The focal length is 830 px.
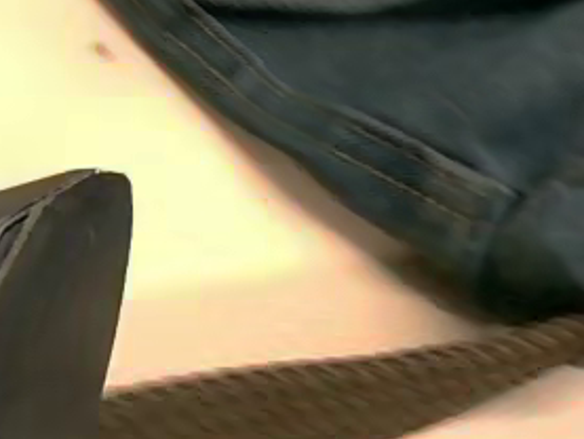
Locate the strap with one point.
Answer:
(296, 418)

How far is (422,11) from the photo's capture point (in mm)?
197

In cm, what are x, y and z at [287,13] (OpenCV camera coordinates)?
(-0.1, -4.7, 18.8)

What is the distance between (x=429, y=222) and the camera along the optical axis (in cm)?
17.2

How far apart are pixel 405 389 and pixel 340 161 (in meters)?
0.052

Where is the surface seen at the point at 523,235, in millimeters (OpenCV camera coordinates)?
(47, 3, 167)

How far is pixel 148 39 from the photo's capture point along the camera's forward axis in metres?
0.183

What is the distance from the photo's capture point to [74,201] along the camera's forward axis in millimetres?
84

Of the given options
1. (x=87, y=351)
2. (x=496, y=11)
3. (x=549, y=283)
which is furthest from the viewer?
(x=496, y=11)

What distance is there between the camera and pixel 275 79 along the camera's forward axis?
0.180 metres

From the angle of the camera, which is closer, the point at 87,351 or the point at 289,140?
the point at 87,351

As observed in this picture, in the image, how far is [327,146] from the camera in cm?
17.6

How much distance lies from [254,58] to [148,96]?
2.4cm

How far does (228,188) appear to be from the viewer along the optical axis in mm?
178

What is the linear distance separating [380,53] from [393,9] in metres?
0.013

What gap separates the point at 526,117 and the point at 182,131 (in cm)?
7.7

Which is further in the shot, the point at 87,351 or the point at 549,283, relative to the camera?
the point at 549,283

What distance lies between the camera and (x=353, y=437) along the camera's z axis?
156mm
